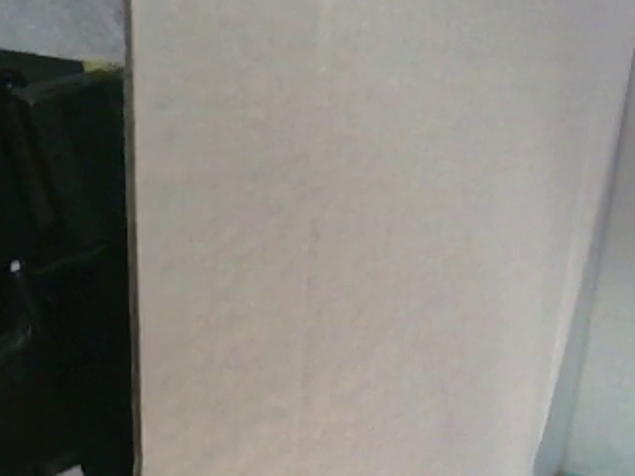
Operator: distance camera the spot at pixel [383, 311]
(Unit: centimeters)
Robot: 11 cm
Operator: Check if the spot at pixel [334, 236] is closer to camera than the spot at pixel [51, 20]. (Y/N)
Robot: Y
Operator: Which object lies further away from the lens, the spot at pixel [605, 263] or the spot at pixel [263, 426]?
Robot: the spot at pixel [605, 263]
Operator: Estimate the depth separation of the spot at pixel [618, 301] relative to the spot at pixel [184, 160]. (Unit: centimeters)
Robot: 16 cm
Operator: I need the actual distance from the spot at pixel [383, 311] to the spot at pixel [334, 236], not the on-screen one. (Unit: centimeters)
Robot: 2 cm
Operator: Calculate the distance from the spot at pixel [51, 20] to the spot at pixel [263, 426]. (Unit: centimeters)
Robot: 25 cm
